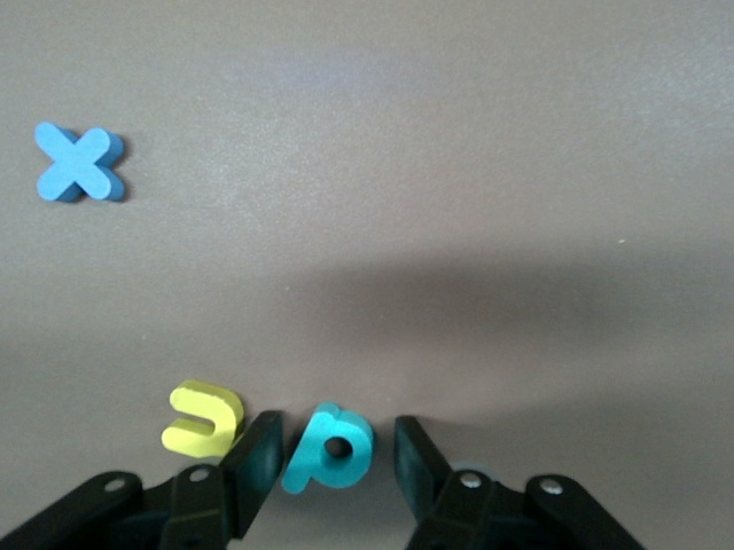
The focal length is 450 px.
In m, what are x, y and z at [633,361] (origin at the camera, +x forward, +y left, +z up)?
(0.144, -0.086, -0.028)

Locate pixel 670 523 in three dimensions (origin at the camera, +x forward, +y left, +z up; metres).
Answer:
(0.148, -0.101, -0.083)

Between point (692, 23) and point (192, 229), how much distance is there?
168 mm

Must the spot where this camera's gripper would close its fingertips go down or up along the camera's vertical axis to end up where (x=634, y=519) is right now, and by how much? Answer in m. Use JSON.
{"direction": "down", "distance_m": 0.023}

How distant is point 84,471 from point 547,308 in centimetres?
17.2

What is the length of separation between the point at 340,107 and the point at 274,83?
2.2 cm

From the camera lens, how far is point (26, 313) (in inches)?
6.05

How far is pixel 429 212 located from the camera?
142 millimetres

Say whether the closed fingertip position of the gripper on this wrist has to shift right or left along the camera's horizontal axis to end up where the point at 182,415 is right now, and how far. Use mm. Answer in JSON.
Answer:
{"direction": "left", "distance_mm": 55}

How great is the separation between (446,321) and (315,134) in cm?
7.4

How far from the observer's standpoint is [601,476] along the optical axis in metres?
0.148

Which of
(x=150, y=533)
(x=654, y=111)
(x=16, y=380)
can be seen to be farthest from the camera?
(x=16, y=380)

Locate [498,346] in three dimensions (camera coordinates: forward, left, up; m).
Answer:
(0.146, -0.042, -0.023)

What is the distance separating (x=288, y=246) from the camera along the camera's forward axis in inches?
5.75

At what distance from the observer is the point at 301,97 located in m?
0.141

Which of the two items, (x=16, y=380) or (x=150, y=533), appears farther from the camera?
(x=16, y=380)

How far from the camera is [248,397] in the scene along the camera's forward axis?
15.2 cm

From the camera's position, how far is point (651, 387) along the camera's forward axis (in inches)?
5.67

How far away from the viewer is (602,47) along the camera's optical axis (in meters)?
0.134

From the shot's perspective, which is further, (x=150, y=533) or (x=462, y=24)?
(x=462, y=24)

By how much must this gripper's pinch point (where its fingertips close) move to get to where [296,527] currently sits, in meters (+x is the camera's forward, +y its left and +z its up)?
(-0.007, 0.015, -0.029)

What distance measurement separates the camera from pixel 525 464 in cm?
14.9

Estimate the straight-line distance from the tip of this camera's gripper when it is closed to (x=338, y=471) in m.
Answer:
0.024

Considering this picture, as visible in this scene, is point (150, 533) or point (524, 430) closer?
point (150, 533)

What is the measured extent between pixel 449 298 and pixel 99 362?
4.85 inches

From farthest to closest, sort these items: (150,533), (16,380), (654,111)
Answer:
(16,380) > (654,111) > (150,533)

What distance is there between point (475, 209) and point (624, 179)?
1.85 inches
